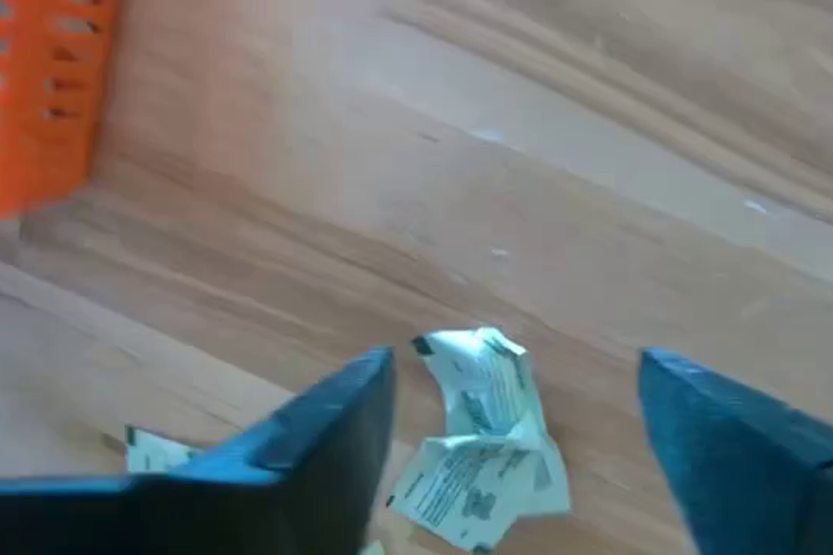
What is the two-direction offset between the gripper axis and the orange bin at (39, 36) (cm)? Digits only. Positive means right and down.
[-10.4, -6.7]
Tell me the along-axis distance from the gripper's tips to the orange bin. Use cm. Digits only.
2.3
